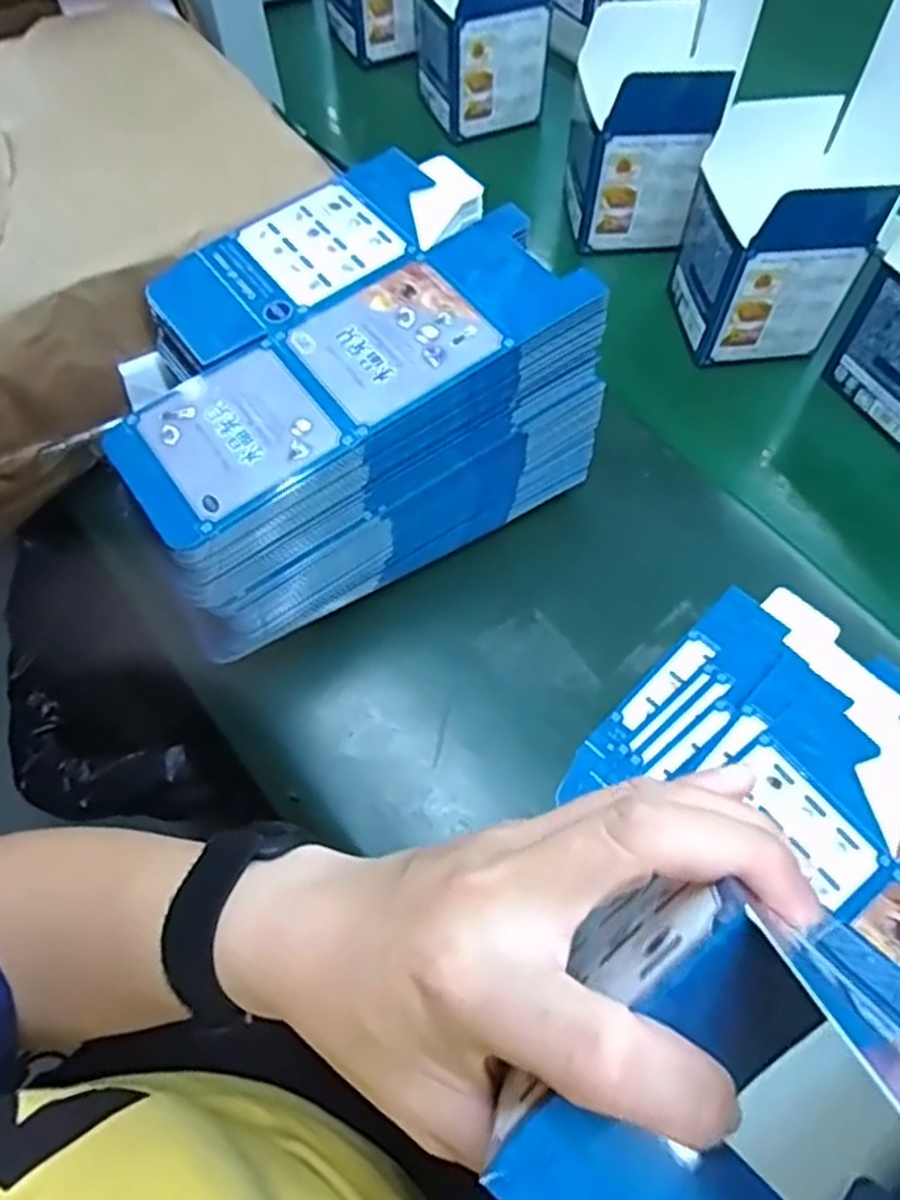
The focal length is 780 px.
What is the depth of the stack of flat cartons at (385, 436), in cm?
43.8
